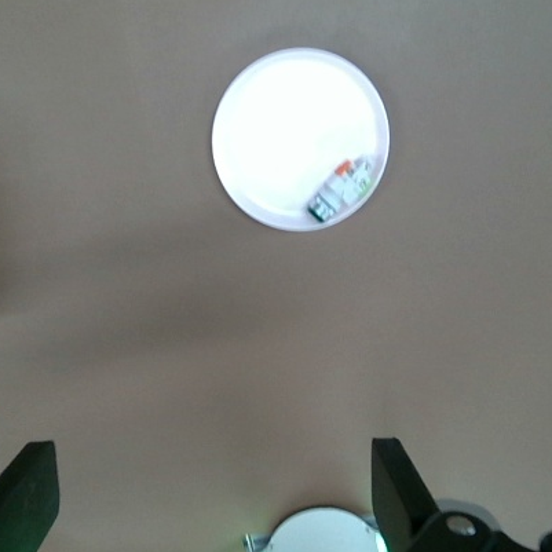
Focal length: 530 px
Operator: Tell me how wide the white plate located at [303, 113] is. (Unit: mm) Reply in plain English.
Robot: To fit around the white plate located at [303, 113], the fingers should spread 185 mm.
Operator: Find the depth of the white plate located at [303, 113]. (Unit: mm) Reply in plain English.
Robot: The white plate located at [303, 113] sits 563 mm from the camera.
